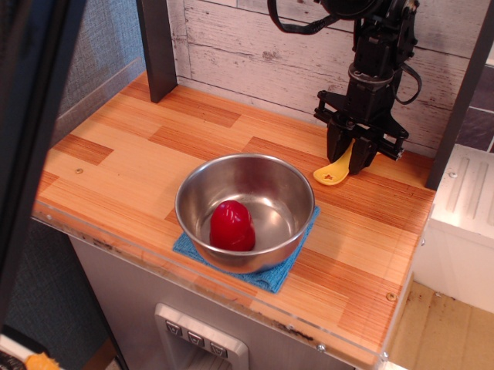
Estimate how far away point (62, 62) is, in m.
0.16
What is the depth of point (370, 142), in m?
0.45
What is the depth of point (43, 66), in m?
0.15
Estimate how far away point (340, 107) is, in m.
0.46
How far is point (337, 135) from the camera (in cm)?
47.6
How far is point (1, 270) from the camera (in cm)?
17.6
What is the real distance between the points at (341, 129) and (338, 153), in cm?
3.7
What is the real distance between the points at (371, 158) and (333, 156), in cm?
3.9
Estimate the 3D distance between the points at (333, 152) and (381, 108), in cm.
6.8
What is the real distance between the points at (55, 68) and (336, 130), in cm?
35.0
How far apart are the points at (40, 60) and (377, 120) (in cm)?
35.3
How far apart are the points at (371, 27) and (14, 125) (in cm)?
34.3
